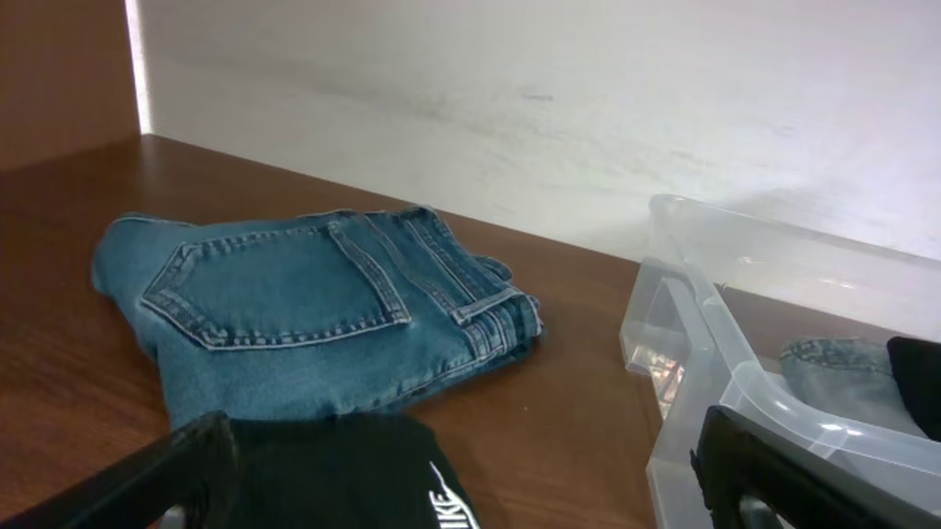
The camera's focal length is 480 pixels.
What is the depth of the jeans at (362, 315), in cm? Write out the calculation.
Actual size: about 27.8 cm
Opposite edges: (128, 321), (535, 311)
Apparent size = sqrt((535 - 128)^2 + (321 - 311)^2) = 407 px
Depth = focal length * actual size / apparent size = 480 * 27.8 / 407 = 32.8 cm
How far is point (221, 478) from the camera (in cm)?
9.0
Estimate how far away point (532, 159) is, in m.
0.59
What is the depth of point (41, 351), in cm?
31.5
